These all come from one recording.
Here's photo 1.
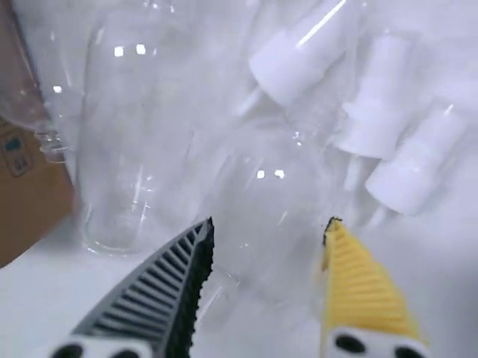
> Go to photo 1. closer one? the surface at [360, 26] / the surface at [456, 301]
surface at [360, 26]
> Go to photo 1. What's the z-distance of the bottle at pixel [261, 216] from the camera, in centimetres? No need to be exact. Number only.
17
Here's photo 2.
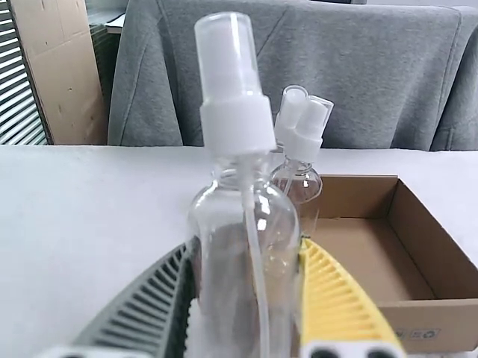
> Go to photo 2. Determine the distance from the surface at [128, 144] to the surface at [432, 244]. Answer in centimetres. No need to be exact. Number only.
46
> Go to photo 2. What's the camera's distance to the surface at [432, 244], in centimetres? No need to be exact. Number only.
32
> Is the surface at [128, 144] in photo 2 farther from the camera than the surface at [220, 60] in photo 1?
Yes.
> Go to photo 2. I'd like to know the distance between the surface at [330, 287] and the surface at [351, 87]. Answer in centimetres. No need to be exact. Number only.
48
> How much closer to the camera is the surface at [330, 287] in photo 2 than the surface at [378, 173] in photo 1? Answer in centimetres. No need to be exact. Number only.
4
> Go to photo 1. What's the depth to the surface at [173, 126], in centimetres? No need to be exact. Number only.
16
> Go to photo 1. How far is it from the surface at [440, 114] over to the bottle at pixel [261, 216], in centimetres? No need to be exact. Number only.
9
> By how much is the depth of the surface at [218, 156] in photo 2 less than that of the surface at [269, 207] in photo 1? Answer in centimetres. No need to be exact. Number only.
6
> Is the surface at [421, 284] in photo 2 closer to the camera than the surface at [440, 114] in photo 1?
No.
